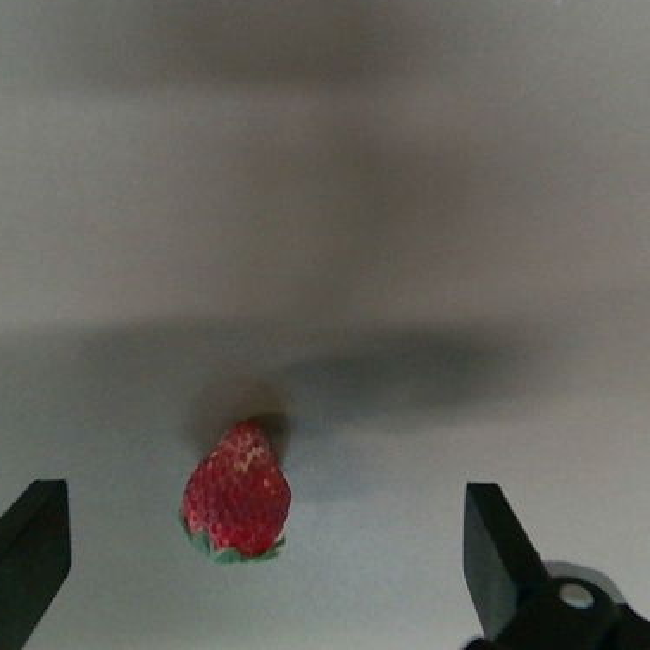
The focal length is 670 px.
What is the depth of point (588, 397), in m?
0.194
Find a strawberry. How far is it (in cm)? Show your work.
Position in the image: (238, 490)
Edge pixels: (226, 563), (250, 420)
Size in the image = sqrt((250 - 226)**2 + (563 - 420)**2) = 145 px
Physical size ~ 3.7 cm
Depth = focal length * physical size / size in the image = 670 * 3.7 / 145 = 17.1 cm
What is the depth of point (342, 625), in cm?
23.6
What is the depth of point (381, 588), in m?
0.228
